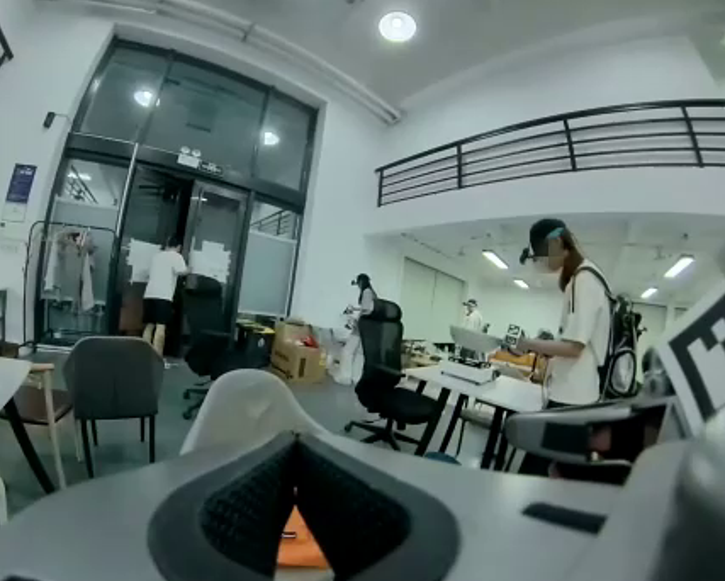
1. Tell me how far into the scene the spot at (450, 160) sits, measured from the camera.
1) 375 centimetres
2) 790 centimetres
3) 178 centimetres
1
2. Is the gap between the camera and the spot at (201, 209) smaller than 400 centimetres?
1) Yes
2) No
1
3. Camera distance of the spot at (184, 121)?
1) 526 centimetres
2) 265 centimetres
2
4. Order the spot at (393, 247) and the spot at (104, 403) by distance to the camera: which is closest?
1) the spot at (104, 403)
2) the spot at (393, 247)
1
